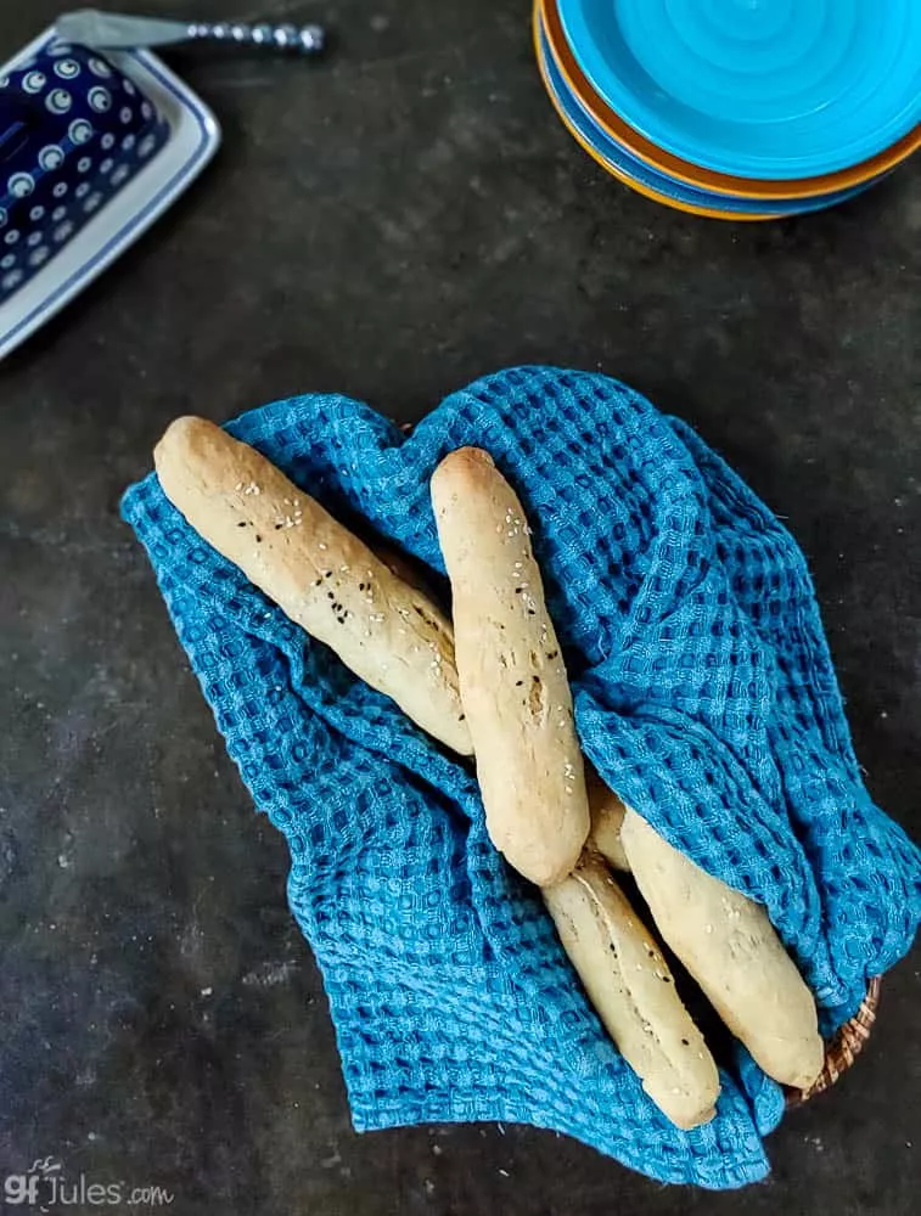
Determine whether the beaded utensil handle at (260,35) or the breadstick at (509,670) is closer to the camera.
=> The breadstick, I think.
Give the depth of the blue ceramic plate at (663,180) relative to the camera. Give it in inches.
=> Maybe 32.3 inches.
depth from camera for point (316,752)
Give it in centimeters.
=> Somewhere near 77.4 centimeters.
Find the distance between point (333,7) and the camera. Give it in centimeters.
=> Somewhere near 91.3 centimeters.
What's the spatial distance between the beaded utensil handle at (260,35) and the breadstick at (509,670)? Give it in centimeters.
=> It comes to 39.3 centimeters.
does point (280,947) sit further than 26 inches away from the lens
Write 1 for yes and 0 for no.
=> 1
